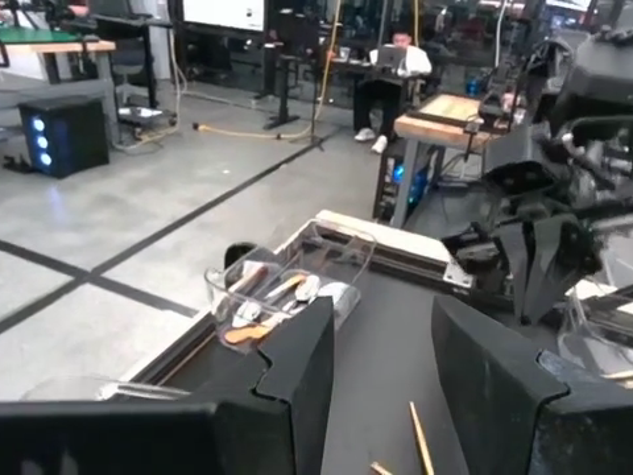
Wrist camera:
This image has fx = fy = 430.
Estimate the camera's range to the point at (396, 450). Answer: 1.5 ft
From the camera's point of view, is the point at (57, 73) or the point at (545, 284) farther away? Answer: The point at (57, 73)
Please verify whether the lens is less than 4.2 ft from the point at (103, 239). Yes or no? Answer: No
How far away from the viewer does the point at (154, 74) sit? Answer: 15.6 ft
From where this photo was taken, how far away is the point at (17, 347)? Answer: 5.6 ft
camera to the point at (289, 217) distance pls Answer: 9.6 ft
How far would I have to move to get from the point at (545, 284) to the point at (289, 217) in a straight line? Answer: 8.7 ft
